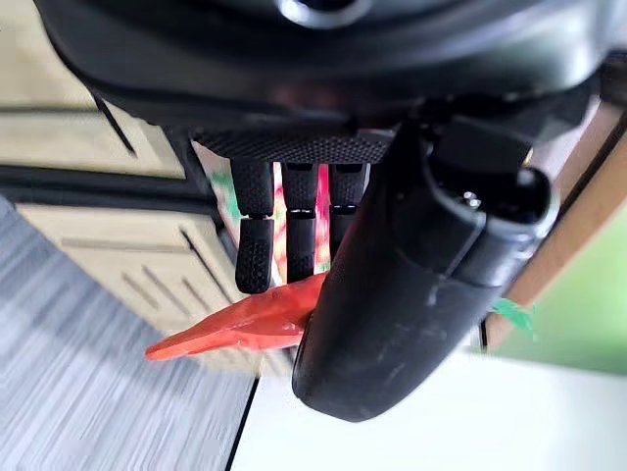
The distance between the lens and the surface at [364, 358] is 0.065 metres.
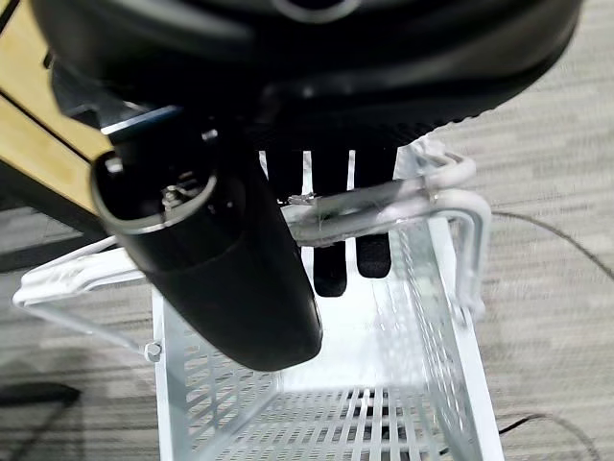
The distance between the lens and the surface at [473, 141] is 0.761 metres.
